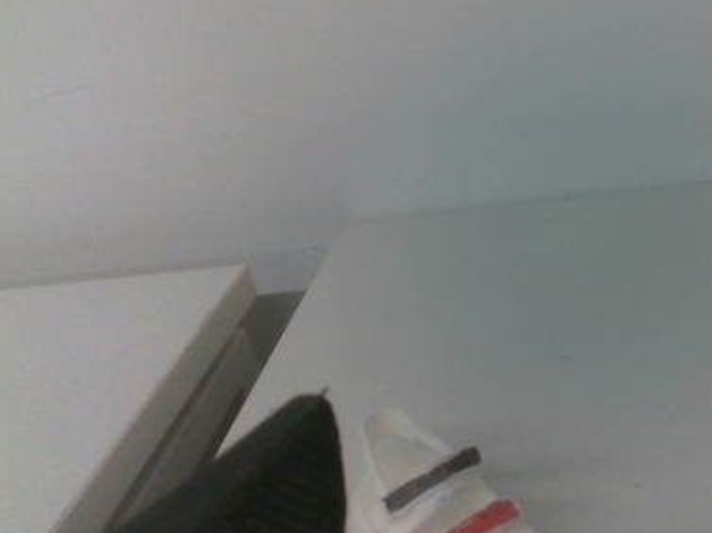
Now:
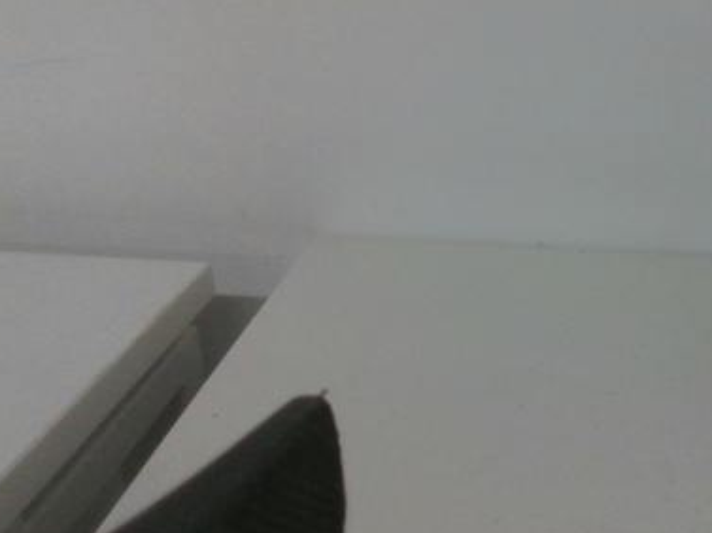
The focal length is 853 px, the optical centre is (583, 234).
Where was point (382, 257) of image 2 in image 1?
[412, 234]
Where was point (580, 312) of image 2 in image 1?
[613, 257]
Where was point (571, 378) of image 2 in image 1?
[611, 323]
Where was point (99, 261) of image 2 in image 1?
[141, 280]
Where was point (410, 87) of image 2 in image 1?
[410, 60]
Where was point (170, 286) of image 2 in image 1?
[212, 293]
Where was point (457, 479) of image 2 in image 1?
[510, 436]
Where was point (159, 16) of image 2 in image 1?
[153, 30]
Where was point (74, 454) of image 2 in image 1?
[144, 467]
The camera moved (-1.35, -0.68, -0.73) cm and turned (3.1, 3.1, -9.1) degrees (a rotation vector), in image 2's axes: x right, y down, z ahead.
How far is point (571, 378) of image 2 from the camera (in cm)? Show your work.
Same point in image 1: (611, 323)
Lens distortion: small
Without the rotation = (611, 323) rotated by (-3.1, -3.1, 9.1) degrees = (547, 369)
Shift in x = 547 - 571 = -24 px
Pixels from centre = 547 - 583 = -36 px
Depth = (focal length * move right - pixels from centre * move ahead) / shift = (853 * (-1.35) - (-36) * (-0.73)) / (-24) = (-1151.55 - 26.28) / (-24) = -1177.83 / (-24) = 49.1 cm
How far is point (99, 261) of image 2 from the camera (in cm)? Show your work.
Same point in image 1: (141, 280)
Lens distortion: small
Without the rotation = (141, 280) rotated by (-3.1, -3.1, 9.1) degrees = (74, 252)
Shift in x = 74 - 99 = -25 px
Pixels from centre = 74 - 583 = -509 px
Depth = (focal length * move right - pixels from centre * move ahead) / shift = (853 * (-1.35) - (-509) * (-0.73)) / (-25) = (-1151.55 - 371.57) / (-25) = -1523.12 / (-25) = 60.9 cm
